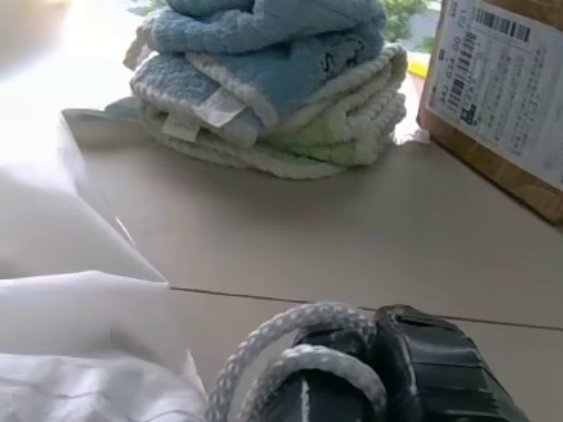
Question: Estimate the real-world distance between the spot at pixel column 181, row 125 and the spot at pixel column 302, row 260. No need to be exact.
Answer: 11 cm

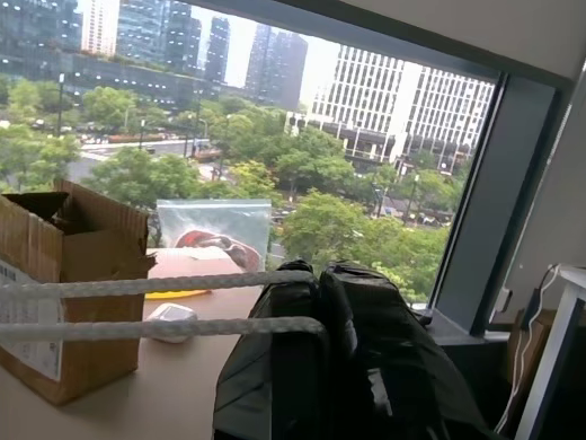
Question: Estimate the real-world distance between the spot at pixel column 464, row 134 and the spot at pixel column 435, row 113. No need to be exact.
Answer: 12 cm

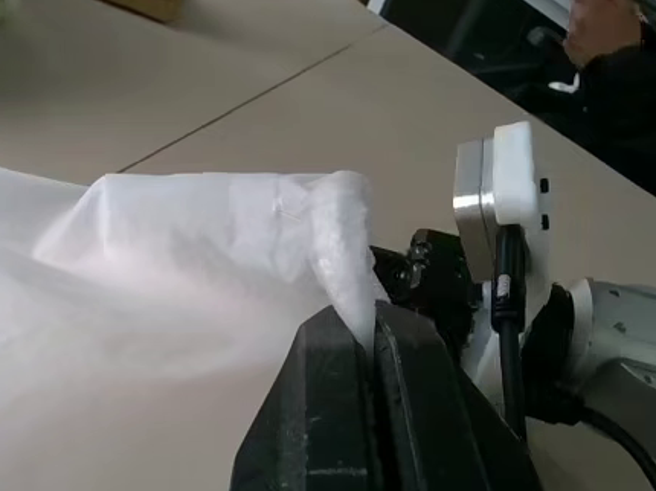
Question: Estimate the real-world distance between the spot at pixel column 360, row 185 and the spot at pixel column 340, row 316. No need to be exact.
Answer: 4 cm

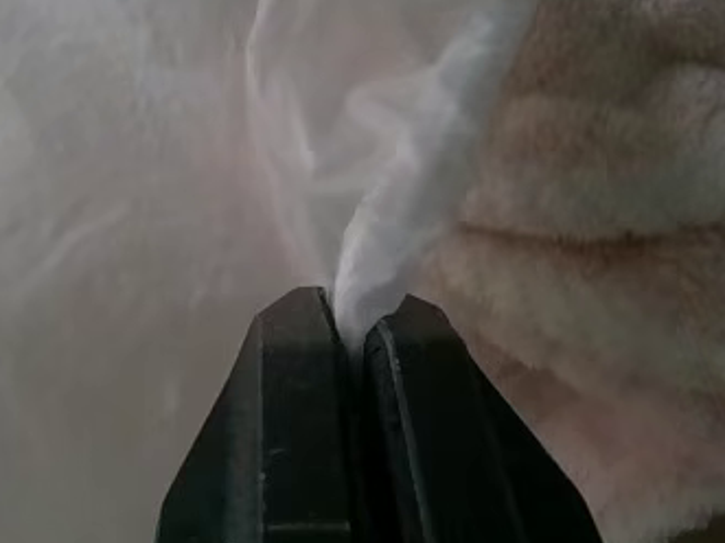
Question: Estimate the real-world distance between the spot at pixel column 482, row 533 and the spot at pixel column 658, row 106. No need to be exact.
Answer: 8 cm

